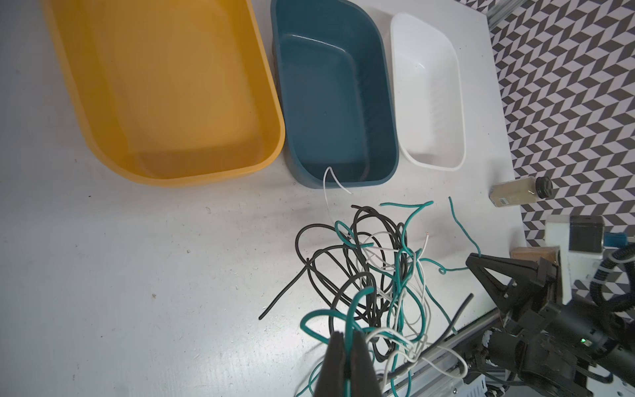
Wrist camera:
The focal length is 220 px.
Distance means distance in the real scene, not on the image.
straight-line distance pixel [348, 55] to pixel [229, 107]: 8.8 inches
pixel [348, 55] or pixel [556, 225] in front: pixel [556, 225]
viewer distance to pixel [312, 362]: 12.3 inches
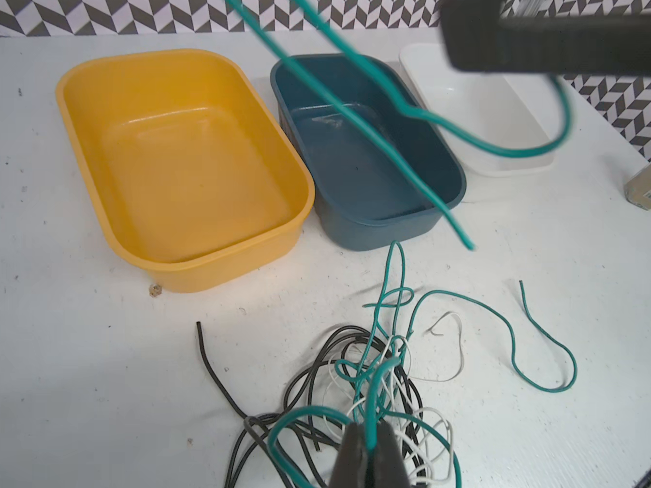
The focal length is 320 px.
straight-line distance pixel [482, 302] to pixel [31, 442]: 15.5 inches
pixel [359, 237] or pixel [227, 385] in front: pixel [227, 385]
viewer distance to pixel [76, 363]: 10.6 inches
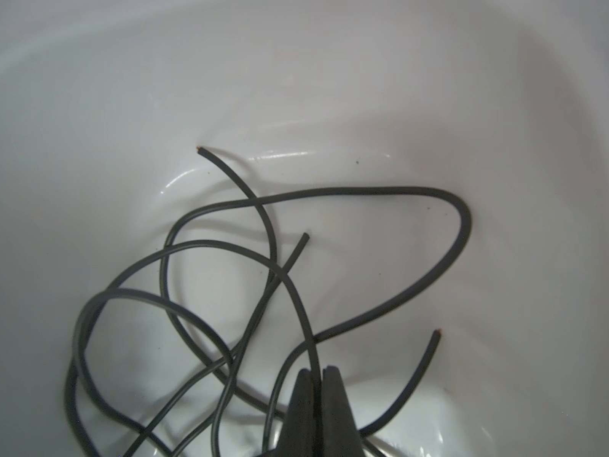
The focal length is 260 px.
straight-line distance pixel [288, 281] to pixel [291, 246]: 1.1 inches
viewer distance to pixel [103, 213]: 4.7 inches
